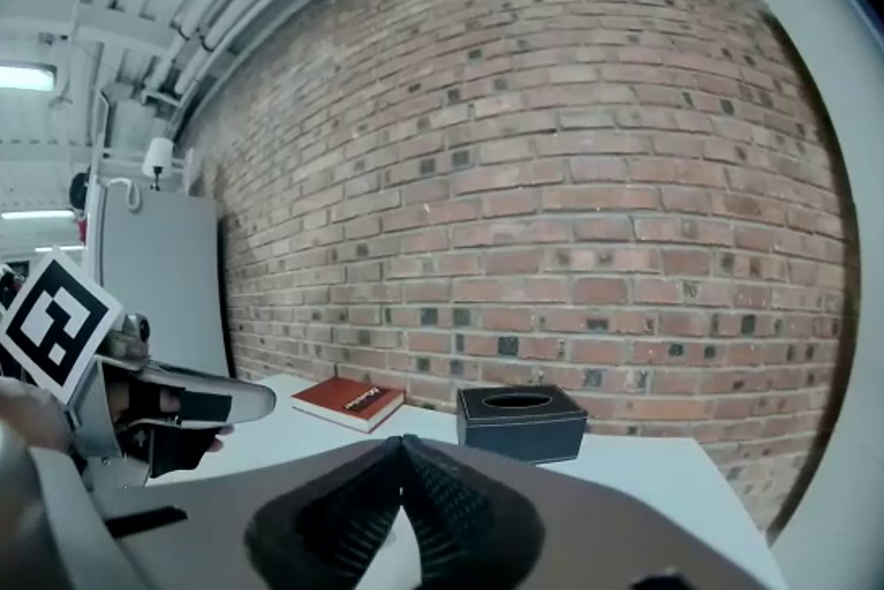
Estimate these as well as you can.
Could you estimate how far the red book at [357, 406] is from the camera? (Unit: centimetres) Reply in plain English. 52.4 cm, roughly.
